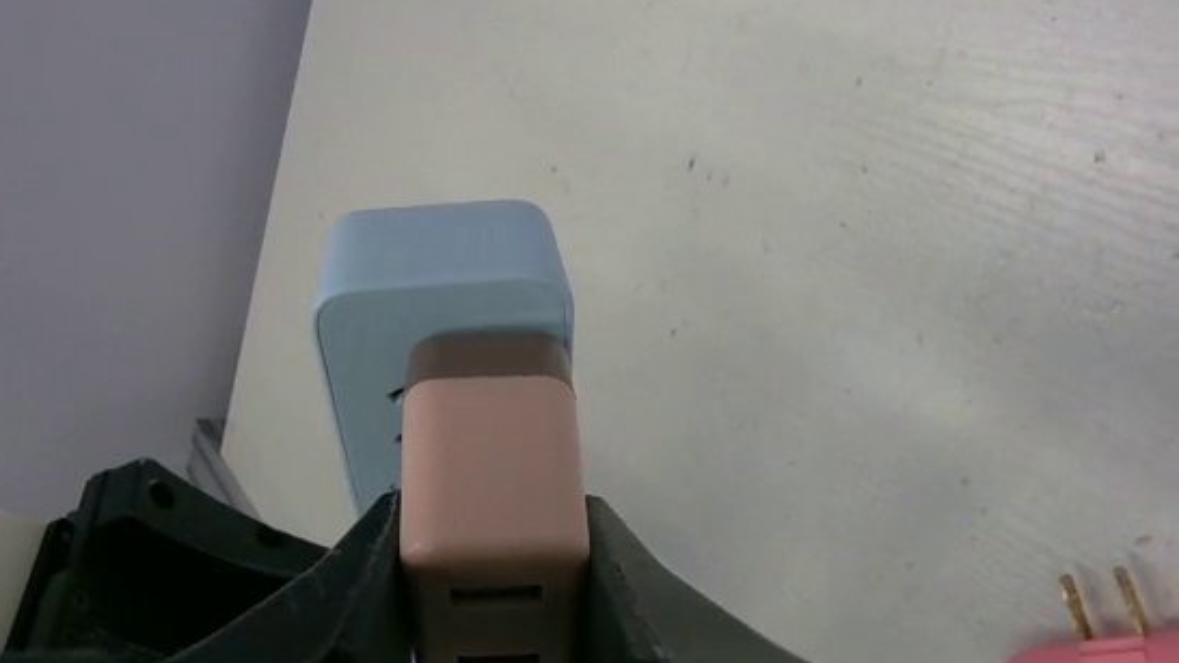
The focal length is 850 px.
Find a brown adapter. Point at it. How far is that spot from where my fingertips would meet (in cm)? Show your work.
Where the fingertips would meet: pixel (497, 515), depth ≈ 14.9 cm
Brown adapter: pixel (495, 523), depth ≈ 11.5 cm
Ahead = object depth - fingertip depth = 11.5 - 14.9 = -3.4 cm
Right of the fingertips ≈ 0.0 cm
Down from the fingertips ≈ -0.3 cm
Straight-line distance = sqrt(ahead^2 + right^2 + down^2) = sqrt((-3.4)^2 + 0.0^2 + (-0.3)^2) = 3.4 cm
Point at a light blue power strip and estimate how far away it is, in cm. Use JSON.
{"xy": [409, 275], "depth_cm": 13.3}
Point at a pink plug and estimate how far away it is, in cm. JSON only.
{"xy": [1139, 646], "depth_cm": 20.1}
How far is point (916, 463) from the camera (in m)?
0.25
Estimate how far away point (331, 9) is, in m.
0.53
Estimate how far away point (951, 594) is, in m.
0.24
